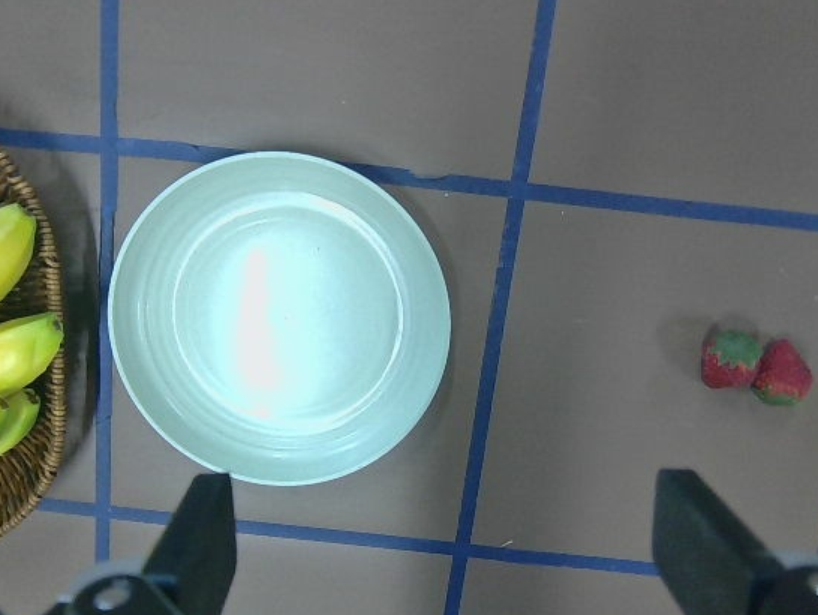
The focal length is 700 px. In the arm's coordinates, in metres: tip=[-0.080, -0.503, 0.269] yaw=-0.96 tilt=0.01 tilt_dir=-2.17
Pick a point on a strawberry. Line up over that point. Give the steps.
Strawberry: at (785, 378)
Spot straight below the gripper: (419, 289)
Error right in the image ~ 0.212 m
Error up in the image ~ -0.056 m
Image right, in the arm's axes = (cos(yaw), sin(yaw)) = (cos(-0.96), sin(-0.96)) = (0.574, -0.819)
Image up, in the arm's axes = (-sin(yaw), cos(yaw)) = (0.819, 0.574)
Move = error right * image right + error up * image up = 0.212 * (0.574, -0.819) + (-0.056) * (0.819, 0.574) = (0.076, -0.206) m
Goal = tip + move = (-0.080, -0.503) + (0.076, -0.206) = (-0.004, -0.709) m
Distance to move = sqrt(0.076**2 + (-0.206)**2) = 0.220 m
Already lined up (within 0.02 m)? 0.220 >= 0.02, so no
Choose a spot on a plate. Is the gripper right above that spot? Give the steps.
Plate: at (279, 308)
Spot straight below the gripper: (419, 289)
Error right in the image ~ -0.084 m
Error up in the image ~ -0.012 m
Image right, in the arm's axes = (cos(yaw), sin(yaw)) = (cos(-0.96), sin(-0.96)) = (0.574, -0.819)
Image up, in the arm's axes = (-sin(yaw), cos(yaw)) = (0.819, 0.574)
Move = error right * image right + error up * image up = -0.084 * (0.574, -0.819) + (-0.012) * (0.819, 0.574) = (-0.058, 0.062) m
Goal = tip + move = (-0.080, -0.503) + (-0.058, 0.062) = (-0.138, -0.441) m
Distance to move = sqrt((-0.058)**2 + 0.062**2) = 0.085 m
Lined up (within 0.02 m)? 0.085 >= 0.02, so no
